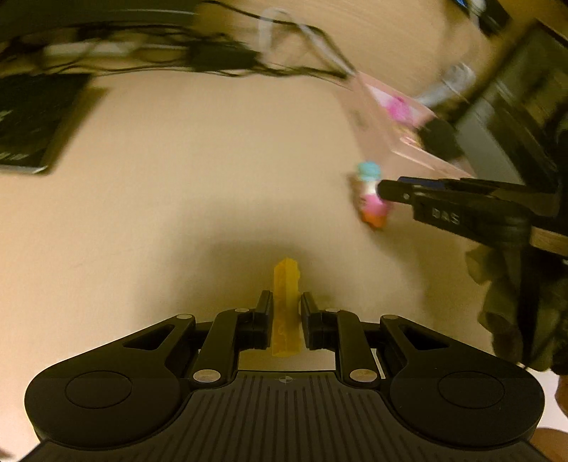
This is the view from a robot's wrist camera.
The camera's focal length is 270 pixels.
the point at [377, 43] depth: 36.8cm
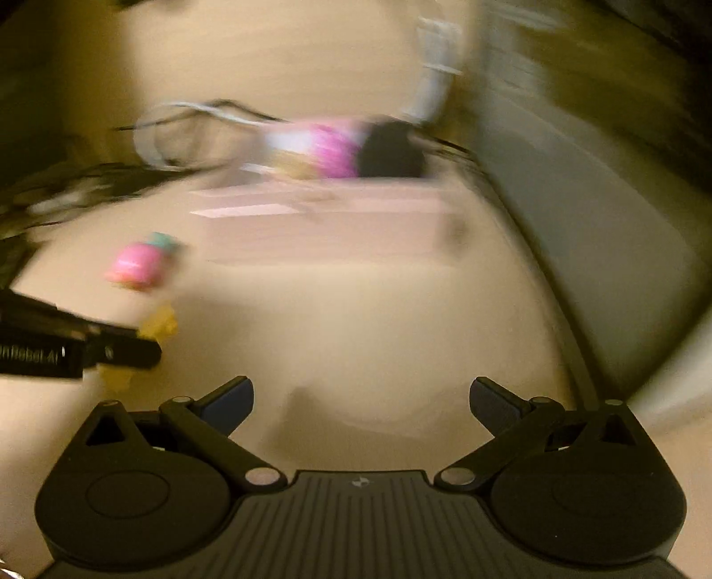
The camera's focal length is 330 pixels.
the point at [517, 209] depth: 24.2cm
